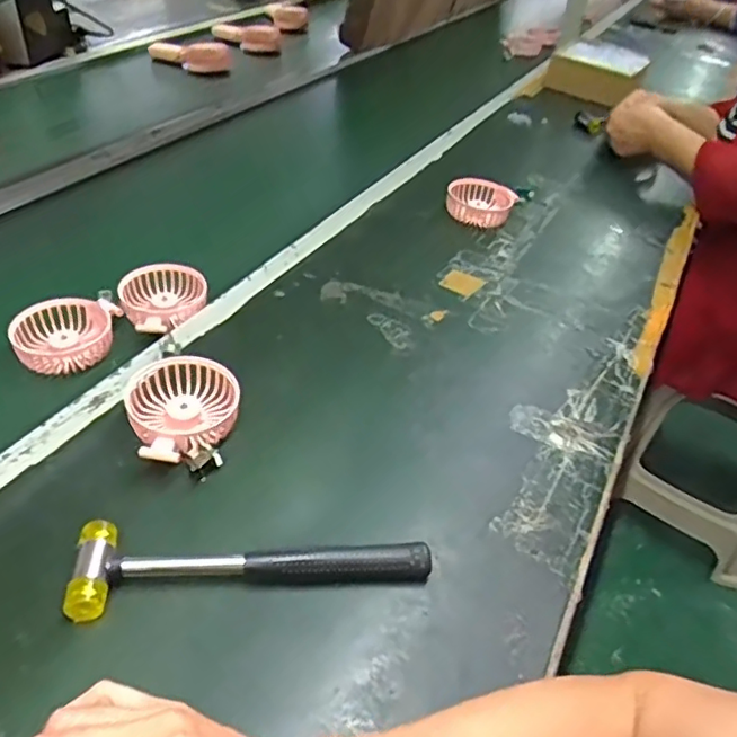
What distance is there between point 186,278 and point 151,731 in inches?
20.86

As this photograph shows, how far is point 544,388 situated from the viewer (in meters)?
0.656

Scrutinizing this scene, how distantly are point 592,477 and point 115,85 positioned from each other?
1281 mm

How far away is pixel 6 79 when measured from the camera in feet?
4.027

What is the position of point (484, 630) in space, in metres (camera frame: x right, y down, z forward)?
(0.079, 0.179, 0.448)

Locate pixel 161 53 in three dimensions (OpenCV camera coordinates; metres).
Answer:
(-0.430, -0.655, 1.364)

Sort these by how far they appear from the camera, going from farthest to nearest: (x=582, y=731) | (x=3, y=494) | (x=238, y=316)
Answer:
(x=238, y=316) > (x=3, y=494) > (x=582, y=731)

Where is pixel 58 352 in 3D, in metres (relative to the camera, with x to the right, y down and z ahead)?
(-0.296, -0.016, 0.626)

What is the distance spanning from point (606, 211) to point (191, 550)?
2.782 ft

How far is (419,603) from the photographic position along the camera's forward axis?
460 mm

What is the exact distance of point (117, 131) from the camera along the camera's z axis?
140.3cm

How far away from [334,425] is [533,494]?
0.177 metres

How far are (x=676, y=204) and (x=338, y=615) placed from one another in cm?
85.1

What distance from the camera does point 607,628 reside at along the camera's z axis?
1.211 metres

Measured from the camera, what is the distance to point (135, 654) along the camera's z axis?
40.4cm

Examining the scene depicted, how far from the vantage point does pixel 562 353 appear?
710 mm

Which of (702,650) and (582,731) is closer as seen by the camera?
(582,731)

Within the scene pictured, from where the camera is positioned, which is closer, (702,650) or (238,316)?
(238,316)

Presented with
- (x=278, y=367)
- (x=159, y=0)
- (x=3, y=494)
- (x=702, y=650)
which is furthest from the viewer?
(x=159, y=0)

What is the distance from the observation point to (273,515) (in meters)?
0.500

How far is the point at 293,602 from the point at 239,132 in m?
0.966

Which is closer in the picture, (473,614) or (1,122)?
(473,614)

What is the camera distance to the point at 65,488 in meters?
0.491
